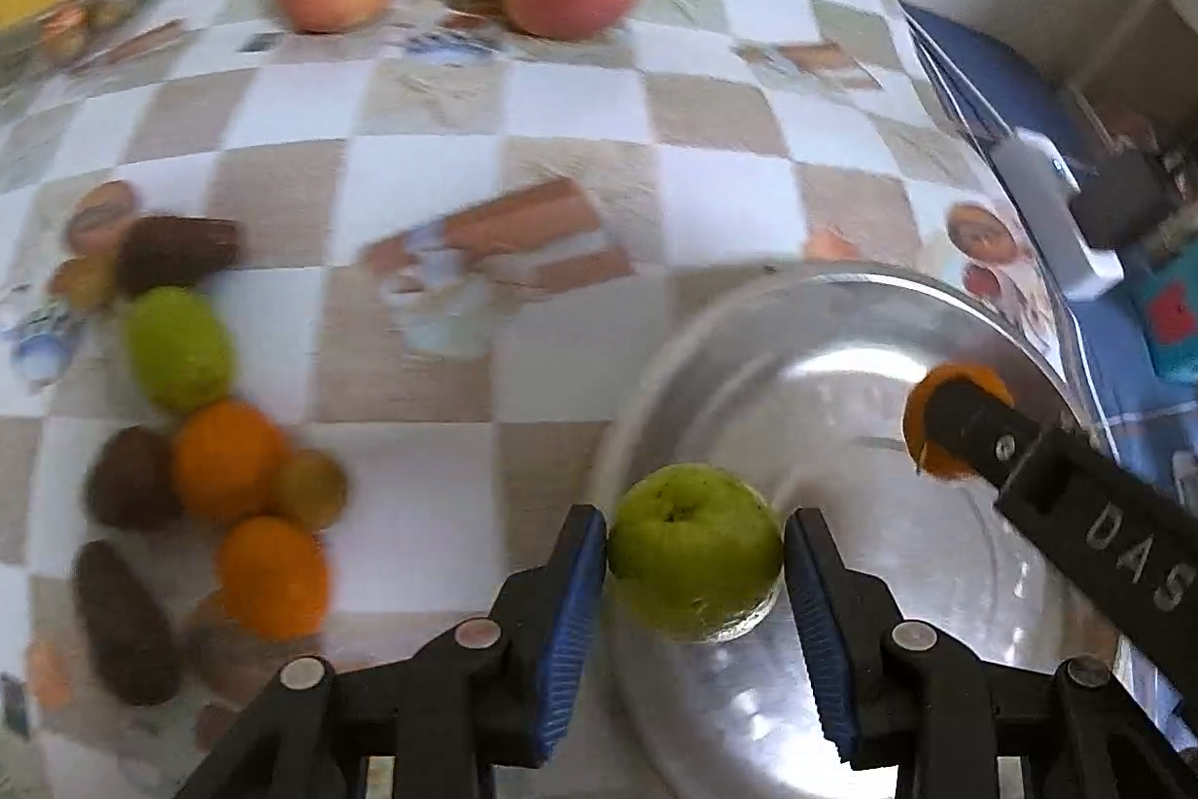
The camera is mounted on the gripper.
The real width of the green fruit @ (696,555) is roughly 0.036 m.
